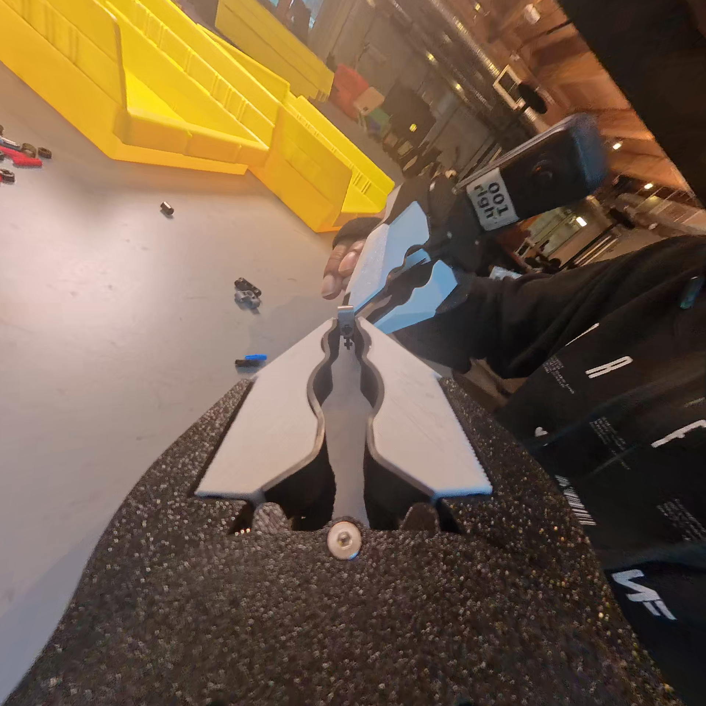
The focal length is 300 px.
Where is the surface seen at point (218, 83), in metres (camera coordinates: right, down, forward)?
(-0.176, -0.352, 0.387)

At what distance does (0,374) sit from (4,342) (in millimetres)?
19

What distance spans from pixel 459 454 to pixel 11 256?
24.9 centimetres

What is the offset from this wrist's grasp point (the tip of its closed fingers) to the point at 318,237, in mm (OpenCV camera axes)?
(-53, -160, 295)

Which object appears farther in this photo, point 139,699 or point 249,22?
point 249,22

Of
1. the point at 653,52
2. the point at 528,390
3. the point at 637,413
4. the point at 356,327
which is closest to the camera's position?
the point at 356,327

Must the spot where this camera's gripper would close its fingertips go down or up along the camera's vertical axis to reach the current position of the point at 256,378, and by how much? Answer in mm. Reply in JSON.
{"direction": "down", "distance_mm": 23}

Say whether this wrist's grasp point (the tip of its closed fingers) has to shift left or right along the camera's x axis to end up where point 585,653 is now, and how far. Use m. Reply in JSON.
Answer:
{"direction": "right", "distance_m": 0.032}

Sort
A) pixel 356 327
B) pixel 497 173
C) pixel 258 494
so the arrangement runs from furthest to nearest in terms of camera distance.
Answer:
pixel 497 173 → pixel 356 327 → pixel 258 494

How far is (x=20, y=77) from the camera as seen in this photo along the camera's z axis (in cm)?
26.6

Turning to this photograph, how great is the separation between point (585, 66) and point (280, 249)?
594.1cm

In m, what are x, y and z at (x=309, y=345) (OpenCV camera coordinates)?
(-0.017, -0.003, 0.113)

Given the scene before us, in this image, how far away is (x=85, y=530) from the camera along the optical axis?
11.6 cm

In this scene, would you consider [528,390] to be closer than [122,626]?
No

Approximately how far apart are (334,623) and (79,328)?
0.650 feet

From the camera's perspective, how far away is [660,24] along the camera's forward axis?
8.629 ft

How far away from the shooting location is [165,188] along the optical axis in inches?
11.63

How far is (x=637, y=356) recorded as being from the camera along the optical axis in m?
0.258

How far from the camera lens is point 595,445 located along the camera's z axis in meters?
0.231

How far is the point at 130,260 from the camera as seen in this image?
213 mm

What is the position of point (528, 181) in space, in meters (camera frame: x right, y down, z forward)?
(0.115, -0.112, 0.194)

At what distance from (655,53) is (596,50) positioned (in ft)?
1.587

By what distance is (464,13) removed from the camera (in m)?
4.163

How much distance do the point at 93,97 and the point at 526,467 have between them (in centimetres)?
39.0

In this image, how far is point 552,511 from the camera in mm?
61

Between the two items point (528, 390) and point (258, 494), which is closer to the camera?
point (258, 494)

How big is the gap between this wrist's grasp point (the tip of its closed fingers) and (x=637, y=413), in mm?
235
